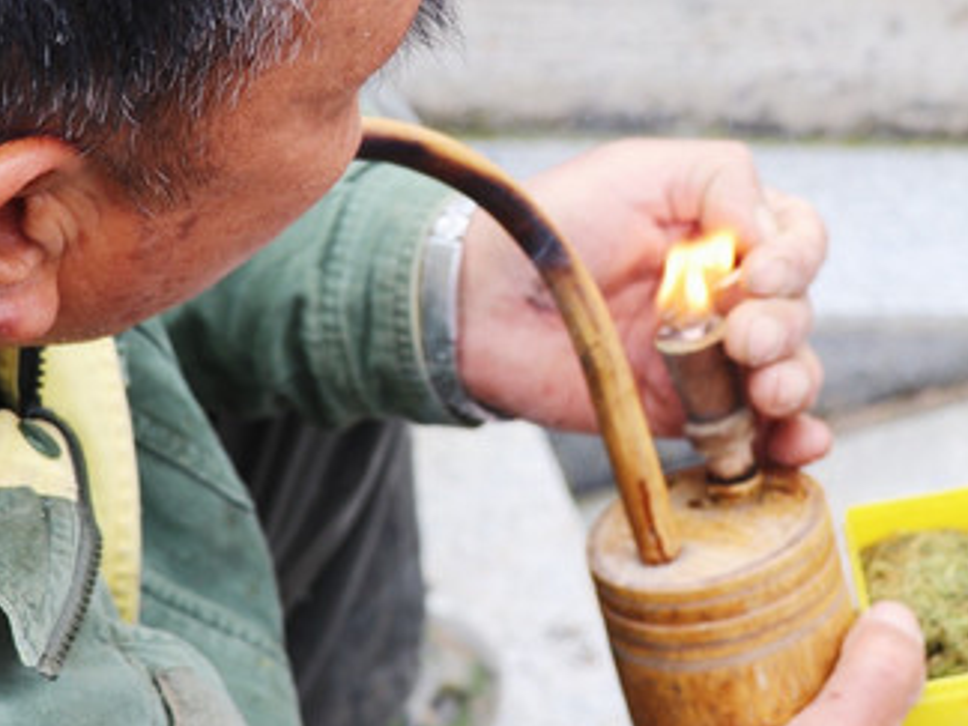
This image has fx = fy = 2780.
For this photo, is the dark trousers at x=339, y=569 or the curved pipe stem at x=572, y=309 closer to the camera?
It's the curved pipe stem.
I want to know how far the bamboo water pipe at x=679, y=539 is from the camera.
953 mm from the camera.
